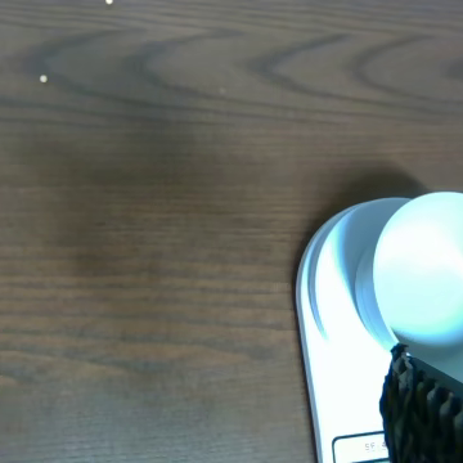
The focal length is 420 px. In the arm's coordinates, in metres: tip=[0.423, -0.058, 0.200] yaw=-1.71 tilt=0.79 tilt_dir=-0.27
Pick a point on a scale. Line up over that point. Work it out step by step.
Scale: pixel (346, 358)
Going straight down, the gripper lands at: (150, 376)
Error right in the picture ≈ 0.131 m
Error up in the picture ≈ 0.012 m
Picture right, in the arm's axes = (cos(yaw), sin(yaw)) = (cos(-1.71), sin(-1.71)) = (-0.139, -0.990)
Picture up, in the arm's axes = (-sin(yaw), cos(yaw)) = (0.990, -0.139)
Move = error right × picture right + error up × picture up = 0.131 × (-0.139, -0.990) + 0.012 × (0.990, -0.139) = (-0.006, -0.131) m
Target = tip + move = (0.423, -0.058) + (-0.006, -0.131) = (0.417, -0.189) m
Distance to move = √((-0.006)² + (-0.131)²) = 0.131 m
Already lined up (within 0.02 m)? 0.131 ≥ 0.02, so no
